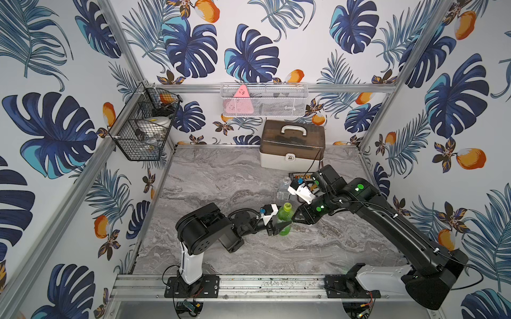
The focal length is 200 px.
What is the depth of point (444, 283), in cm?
37.3
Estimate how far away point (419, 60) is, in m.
0.834
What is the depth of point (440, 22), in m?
0.735
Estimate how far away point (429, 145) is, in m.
0.774
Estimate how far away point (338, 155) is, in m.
1.203
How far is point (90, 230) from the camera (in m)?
0.666
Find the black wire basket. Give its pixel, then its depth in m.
(141, 131), 0.841 m
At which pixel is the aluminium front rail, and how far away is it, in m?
(272, 287), 0.772 m
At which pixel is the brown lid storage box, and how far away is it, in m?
(284, 145), 0.968 m
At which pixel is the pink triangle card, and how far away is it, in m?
(241, 103), 0.920 m
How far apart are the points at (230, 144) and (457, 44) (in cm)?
108.4
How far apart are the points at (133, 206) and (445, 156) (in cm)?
126.0
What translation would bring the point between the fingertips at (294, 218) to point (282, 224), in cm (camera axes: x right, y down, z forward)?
-3.6, 3.8, 5.4
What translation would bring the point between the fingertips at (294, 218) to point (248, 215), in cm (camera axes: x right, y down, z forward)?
-16.3, -0.9, 0.5
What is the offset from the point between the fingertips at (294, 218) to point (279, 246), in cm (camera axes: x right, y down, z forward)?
-3.5, 16.1, 15.7
